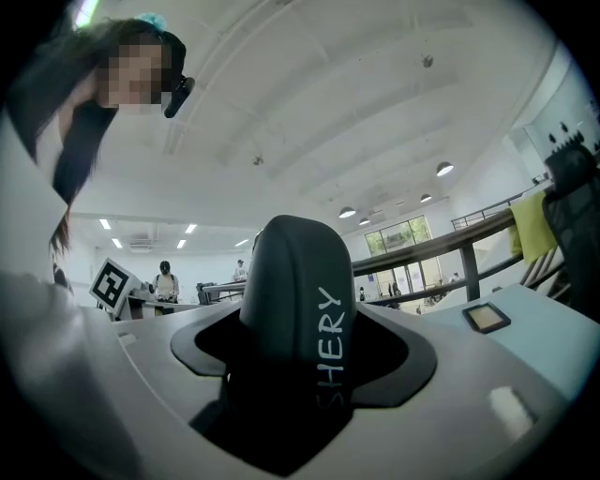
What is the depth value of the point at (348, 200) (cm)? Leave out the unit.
535.9
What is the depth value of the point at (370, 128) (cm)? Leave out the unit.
257.9
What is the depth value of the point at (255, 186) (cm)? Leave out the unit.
337.0
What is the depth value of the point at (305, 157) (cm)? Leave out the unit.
319.9
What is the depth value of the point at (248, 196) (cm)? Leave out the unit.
319.6
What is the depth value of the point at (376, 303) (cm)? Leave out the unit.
61.9
